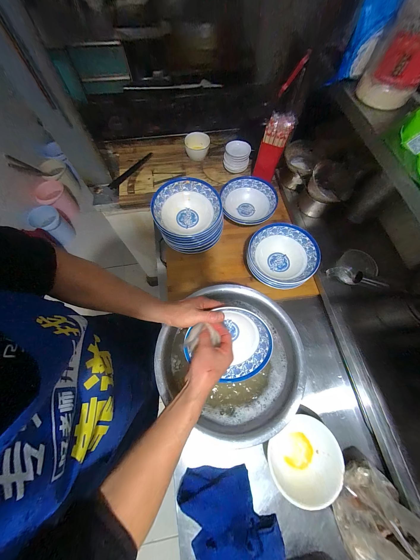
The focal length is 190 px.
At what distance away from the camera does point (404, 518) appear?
386 millimetres

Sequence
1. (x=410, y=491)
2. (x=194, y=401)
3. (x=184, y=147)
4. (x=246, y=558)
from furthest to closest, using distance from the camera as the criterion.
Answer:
(x=184, y=147)
(x=410, y=491)
(x=246, y=558)
(x=194, y=401)

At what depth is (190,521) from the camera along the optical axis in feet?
1.47

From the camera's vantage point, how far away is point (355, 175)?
0.63 m

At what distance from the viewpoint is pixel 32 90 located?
1.744ft

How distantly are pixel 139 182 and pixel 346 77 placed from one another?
678mm

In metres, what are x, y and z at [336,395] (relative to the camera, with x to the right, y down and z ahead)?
(0.349, 0.318, 0.539)

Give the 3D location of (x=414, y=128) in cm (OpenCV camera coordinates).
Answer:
(32.9, -24.4, 31.4)

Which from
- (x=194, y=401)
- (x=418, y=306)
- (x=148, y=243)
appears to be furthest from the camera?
(x=148, y=243)

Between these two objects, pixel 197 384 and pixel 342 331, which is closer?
pixel 197 384

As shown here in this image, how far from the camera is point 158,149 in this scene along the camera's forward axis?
0.82m

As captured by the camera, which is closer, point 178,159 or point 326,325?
point 326,325

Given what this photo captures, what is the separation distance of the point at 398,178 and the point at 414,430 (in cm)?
67.8

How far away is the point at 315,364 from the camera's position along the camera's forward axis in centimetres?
56.5

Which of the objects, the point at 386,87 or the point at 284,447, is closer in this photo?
the point at 386,87

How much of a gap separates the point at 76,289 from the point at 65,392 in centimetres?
17.0

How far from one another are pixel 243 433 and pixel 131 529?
243 millimetres

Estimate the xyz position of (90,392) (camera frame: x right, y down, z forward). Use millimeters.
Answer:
(-178, 168, 290)

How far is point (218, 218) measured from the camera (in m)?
0.54

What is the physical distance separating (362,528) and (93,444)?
0.55 metres

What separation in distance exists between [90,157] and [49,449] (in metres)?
0.88

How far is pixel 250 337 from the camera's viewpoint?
66.5 cm

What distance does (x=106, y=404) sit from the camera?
303 mm
